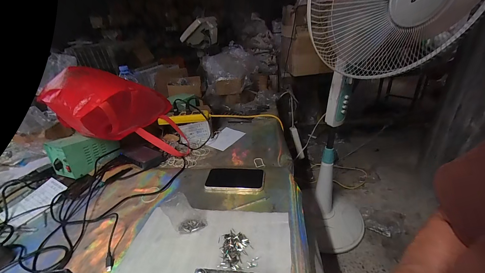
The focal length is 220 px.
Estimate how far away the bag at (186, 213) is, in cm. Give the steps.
Edge pixels: (175, 194), (200, 230)
Actual size across the view ≈ 8.7 cm
Size in pixels = √((200 − 175)² + (230 − 194)²) = 44 px
Distance from the camera = focal length × actual size ÷ size in pixels = 220 × 8.7 ÷ 44 = 43.5 cm
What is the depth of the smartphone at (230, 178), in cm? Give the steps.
Edge pixels: (206, 179), (264, 180)
Actual size across the view ≈ 15.0 cm
Size in pixels = √((264 − 206)² + (180 − 179)²) = 58 px
Distance from the camera = focal length × actual size ÷ size in pixels = 220 × 15.0 ÷ 58 = 56.9 cm
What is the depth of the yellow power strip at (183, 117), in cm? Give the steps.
Edge pixels: (157, 123), (210, 114)
Actual size across the view ≈ 18.2 cm
Size in pixels = √((210 − 157)² + (123 − 114)²) = 54 px
Distance from the camera = focal length × actual size ÷ size in pixels = 220 × 18.2 ÷ 54 = 74.1 cm
